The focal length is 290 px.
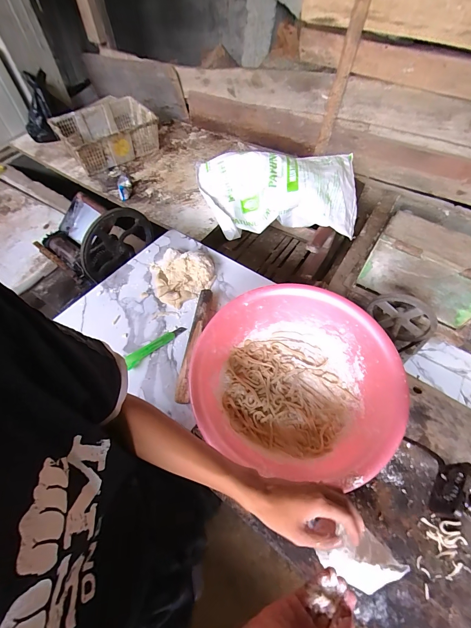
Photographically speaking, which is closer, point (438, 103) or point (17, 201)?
point (438, 103)

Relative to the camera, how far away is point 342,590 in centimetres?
36.2

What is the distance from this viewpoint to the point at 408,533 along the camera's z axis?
529 millimetres

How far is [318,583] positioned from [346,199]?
1197 millimetres

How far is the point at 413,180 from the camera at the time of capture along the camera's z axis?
1432 mm

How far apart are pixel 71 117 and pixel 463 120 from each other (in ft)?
5.81

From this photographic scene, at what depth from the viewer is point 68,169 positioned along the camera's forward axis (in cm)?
149.3

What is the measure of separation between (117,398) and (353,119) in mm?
1585

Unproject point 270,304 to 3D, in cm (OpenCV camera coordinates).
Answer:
(8.2, -2.3, 68.9)

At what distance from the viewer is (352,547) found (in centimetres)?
45.5

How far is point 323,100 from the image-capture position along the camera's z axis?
1.38 m

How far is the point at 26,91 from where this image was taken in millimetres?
1396

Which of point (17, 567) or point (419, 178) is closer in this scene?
point (17, 567)

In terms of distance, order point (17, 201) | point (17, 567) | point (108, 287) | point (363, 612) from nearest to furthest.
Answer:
point (17, 567) → point (363, 612) → point (108, 287) → point (17, 201)

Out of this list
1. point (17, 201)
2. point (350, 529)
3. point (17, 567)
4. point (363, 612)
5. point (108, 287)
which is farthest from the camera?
point (17, 201)

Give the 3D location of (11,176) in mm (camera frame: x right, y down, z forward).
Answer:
(-1124, -690, 1472)

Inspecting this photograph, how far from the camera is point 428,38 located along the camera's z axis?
111.0cm

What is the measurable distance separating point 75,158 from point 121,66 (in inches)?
25.48

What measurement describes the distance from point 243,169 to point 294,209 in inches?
10.50

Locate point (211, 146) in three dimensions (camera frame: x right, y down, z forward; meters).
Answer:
(-0.130, -0.899, 1.577)

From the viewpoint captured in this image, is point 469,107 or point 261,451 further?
point 469,107

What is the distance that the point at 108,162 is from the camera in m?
1.43

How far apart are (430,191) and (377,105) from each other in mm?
476
